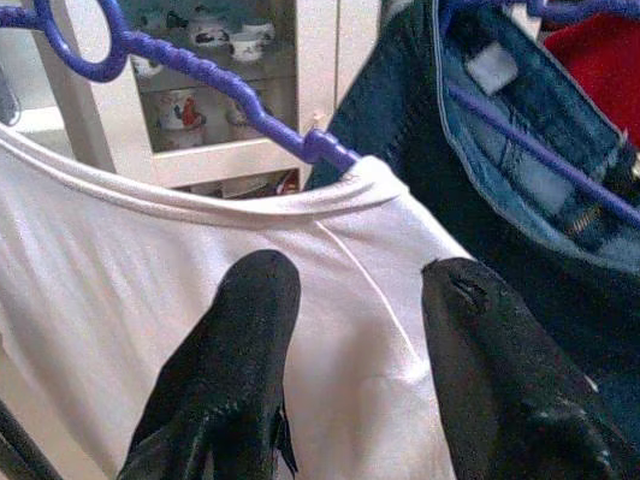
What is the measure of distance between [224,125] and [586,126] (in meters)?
0.665

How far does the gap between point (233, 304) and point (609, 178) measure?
0.847ft

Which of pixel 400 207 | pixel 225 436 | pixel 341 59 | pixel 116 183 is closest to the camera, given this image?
pixel 225 436

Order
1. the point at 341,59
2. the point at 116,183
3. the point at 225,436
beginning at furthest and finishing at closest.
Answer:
the point at 341,59, the point at 116,183, the point at 225,436

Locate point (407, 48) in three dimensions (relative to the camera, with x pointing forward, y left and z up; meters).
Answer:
(0.247, -0.044, 0.097)

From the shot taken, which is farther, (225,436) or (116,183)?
(116,183)

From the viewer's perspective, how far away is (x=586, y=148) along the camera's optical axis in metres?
0.264

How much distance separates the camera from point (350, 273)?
0.518 ft

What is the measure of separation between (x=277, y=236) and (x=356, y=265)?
1.13 inches

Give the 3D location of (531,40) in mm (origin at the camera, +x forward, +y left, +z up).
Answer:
(253, -110, 104)

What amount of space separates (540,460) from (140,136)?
31.27 inches

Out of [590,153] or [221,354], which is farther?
[590,153]

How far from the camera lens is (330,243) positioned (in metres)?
0.155

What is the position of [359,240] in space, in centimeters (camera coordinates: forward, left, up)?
(15.1, -1.2, 0.0)

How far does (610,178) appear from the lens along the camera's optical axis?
0.870ft

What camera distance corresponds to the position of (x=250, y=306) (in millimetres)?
76

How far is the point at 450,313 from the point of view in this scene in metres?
0.082

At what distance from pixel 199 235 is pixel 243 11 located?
0.683m

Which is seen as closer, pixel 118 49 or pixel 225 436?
pixel 225 436

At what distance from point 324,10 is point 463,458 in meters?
0.745

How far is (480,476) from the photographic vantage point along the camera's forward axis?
69 millimetres

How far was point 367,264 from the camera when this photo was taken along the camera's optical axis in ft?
0.505

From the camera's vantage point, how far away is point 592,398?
0.202 feet
